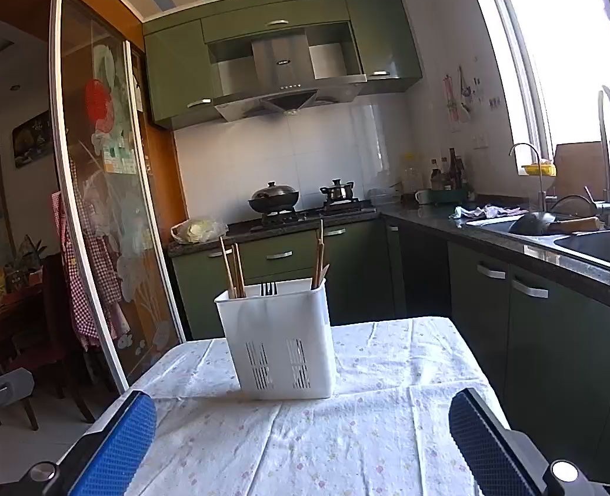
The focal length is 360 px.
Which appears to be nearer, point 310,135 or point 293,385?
point 293,385

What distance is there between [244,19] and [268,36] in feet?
0.669

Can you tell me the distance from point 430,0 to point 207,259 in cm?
214.8

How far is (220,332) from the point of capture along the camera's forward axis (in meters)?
2.176

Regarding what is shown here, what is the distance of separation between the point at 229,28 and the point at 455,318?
84.42 inches

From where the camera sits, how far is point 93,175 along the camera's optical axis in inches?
54.08

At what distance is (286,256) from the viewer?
211.4 cm

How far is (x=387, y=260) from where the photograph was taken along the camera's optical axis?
215.1 cm

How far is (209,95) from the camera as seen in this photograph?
2.120 m

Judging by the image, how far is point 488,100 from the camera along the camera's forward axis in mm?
1592

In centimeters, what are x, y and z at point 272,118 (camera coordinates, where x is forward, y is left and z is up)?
(252.5, 22.9, 94.9)

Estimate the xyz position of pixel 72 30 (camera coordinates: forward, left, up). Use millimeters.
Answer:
(1171, 1028, 1037)

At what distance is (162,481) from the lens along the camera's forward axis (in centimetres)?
32.9

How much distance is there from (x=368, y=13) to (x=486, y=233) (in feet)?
6.135

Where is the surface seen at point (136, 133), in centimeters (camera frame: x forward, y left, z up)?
(186.9, 95.7, 69.0)

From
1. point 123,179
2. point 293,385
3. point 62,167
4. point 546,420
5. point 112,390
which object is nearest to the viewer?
point 293,385

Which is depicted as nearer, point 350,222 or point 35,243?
point 350,222

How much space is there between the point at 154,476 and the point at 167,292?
70.02 inches

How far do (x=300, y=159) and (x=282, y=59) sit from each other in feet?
2.444

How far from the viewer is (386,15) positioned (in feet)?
6.739

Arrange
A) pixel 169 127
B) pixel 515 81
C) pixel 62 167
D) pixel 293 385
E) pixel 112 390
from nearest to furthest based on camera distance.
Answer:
1. pixel 293 385
2. pixel 62 167
3. pixel 515 81
4. pixel 112 390
5. pixel 169 127

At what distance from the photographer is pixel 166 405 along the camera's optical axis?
1.655 feet
